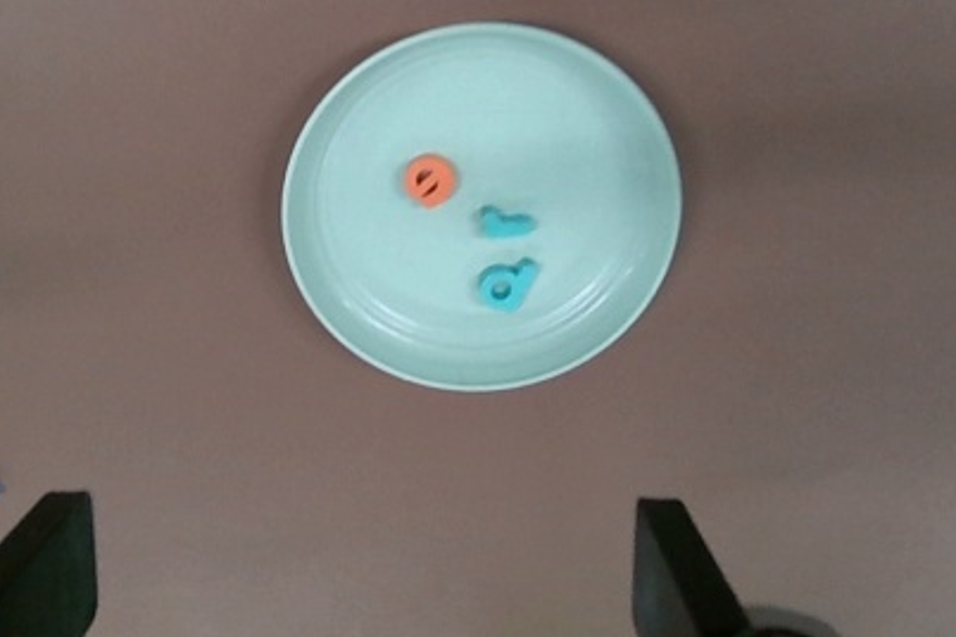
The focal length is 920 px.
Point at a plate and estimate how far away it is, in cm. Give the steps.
Location: (381, 288)
Endpoints: (281, 207), (681, 207)
Apparent size = 681 - 281 = 400 px
Actual size ≈ 19.9 cm
Distance = focal length * actual size / apparent size = 920 * 19.9 / 400 = 45.8 cm
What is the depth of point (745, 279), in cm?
50.3
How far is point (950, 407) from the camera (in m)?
0.54
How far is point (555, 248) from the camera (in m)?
0.49
